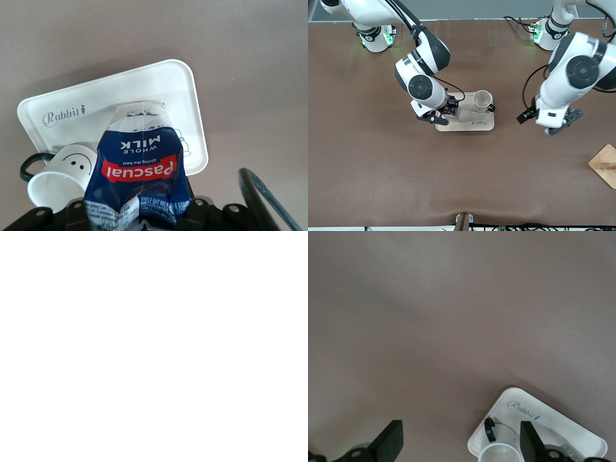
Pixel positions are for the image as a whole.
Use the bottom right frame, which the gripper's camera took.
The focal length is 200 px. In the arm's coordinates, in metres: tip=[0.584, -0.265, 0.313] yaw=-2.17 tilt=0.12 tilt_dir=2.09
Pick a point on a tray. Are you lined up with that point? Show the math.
Tray: at (549, 413)
Going straight down, the gripper lands at: (476, 356)
Gap right in the image ≈ 0.178 m
Gap up in the image ≈ -0.145 m
Image right, in the arm's axes = (cos(yaw), sin(yaw)) = (cos(-2.17), sin(-2.17)) = (-0.564, -0.826)
Image up, in the arm's axes = (-sin(yaw), cos(yaw)) = (0.826, -0.564)
Move = gap right × image right + gap up × image up = 0.178 × (-0.564, -0.826) + (-0.145) × (0.826, -0.564) = (-0.220, -0.065) m
Goal = tip + move = (0.584, -0.265) + (-0.220, -0.065) = (0.364, -0.330) m
Distance to move = √((-0.220)² + (-0.065)²) = 0.229 m
Lined up (within 0.02 m)? 0.229 ≥ 0.02, so no
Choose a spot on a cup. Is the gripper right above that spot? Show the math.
Cup: at (499, 459)
Going straight down, the gripper lands at: (476, 356)
Gap right in the image ≈ 0.053 m
Gap up in the image ≈ -0.250 m
Image right, in the arm's axes = (cos(yaw), sin(yaw)) = (cos(-2.17), sin(-2.17)) = (-0.564, -0.826)
Image up, in the arm's axes = (-sin(yaw), cos(yaw)) = (0.826, -0.564)
Move = gap right × image right + gap up × image up = 0.053 × (-0.564, -0.826) + (-0.250) × (0.826, -0.564) = (-0.236, 0.097) m
Goal = tip + move = (0.584, -0.265) + (-0.236, 0.097) = (0.348, -0.168) m
Distance to move = √((-0.236)² + 0.097²) = 0.255 m
Lined up (within 0.02 m)? 0.255 ≥ 0.02, so no
